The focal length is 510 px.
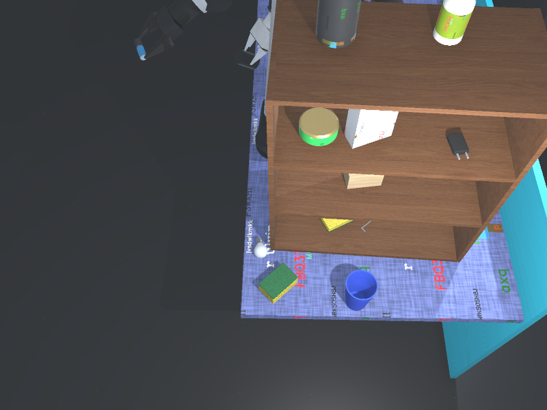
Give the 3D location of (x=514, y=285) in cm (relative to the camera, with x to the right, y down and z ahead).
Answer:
(64.8, 21.6, 137.8)

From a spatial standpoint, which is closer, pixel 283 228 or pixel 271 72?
pixel 271 72

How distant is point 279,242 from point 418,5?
2.314 feet

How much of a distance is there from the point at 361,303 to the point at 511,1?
1596mm

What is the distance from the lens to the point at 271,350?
195.9 cm

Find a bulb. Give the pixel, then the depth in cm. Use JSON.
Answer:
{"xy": [260, 249], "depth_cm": 139.6}

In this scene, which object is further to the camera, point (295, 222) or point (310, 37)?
point (295, 222)

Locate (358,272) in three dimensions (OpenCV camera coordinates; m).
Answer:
(0.213, 0.169, 1.284)

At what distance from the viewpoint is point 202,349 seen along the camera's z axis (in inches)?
77.24

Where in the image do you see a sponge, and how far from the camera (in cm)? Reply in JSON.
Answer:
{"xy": [277, 283], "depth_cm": 134.4}

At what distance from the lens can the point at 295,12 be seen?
3.332 feet

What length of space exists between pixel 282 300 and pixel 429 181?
0.49 meters

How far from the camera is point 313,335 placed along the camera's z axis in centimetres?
198.5

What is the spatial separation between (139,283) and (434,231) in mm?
1221

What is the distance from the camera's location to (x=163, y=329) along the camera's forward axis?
2003mm

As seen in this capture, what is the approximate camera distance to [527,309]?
1.31m

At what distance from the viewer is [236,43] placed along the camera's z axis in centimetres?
279.8

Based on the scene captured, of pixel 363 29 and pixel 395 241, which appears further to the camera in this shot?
pixel 395 241

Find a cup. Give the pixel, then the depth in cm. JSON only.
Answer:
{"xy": [359, 289], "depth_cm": 135.4}

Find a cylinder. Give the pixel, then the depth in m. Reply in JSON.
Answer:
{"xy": [245, 59], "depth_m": 1.636}

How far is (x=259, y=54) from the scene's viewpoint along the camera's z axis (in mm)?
1619
